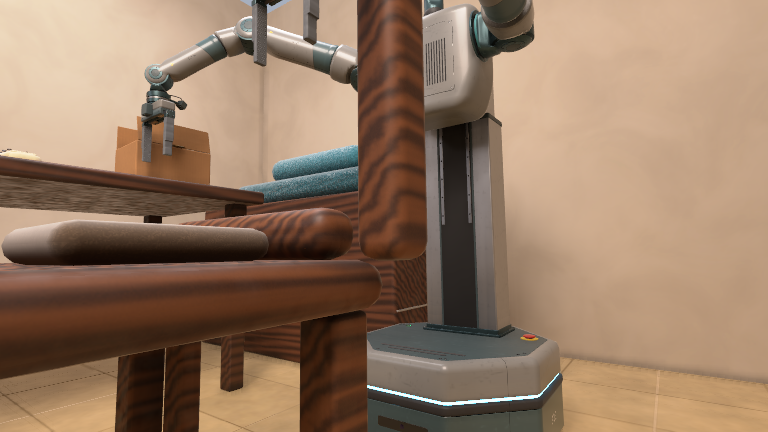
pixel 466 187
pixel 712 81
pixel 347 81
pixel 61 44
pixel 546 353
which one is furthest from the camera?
pixel 61 44

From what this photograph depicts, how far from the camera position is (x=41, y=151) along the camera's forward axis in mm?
2158

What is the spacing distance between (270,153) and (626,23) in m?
2.557

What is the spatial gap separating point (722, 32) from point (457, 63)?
1.367 m

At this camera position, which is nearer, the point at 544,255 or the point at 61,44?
the point at 544,255

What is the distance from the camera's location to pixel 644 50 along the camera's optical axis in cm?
180.2

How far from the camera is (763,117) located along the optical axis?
155.4cm

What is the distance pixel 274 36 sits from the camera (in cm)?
132.1

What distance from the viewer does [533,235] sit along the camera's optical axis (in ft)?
6.653

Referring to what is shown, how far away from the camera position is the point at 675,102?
1721 mm

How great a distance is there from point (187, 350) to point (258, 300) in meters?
0.460

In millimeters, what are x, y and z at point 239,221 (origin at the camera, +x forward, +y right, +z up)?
(603, -219, -8)

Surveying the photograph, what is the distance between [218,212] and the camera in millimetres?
2310

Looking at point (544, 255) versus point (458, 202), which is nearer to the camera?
point (458, 202)

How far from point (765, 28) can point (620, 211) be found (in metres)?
0.872

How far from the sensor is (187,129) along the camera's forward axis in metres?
1.488

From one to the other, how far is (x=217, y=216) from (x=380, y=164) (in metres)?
2.148

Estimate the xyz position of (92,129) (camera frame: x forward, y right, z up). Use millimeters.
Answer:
(2359, -1731, 514)

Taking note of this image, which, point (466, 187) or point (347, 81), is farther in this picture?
point (347, 81)

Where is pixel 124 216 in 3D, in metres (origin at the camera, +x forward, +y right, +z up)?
(2.469, -1.613, -0.003)

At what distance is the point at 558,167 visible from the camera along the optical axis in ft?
6.498

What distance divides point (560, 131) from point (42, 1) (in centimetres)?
289.0

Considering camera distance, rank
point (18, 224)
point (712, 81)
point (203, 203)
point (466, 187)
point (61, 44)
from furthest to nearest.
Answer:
1. point (61, 44)
2. point (18, 224)
3. point (712, 81)
4. point (203, 203)
5. point (466, 187)
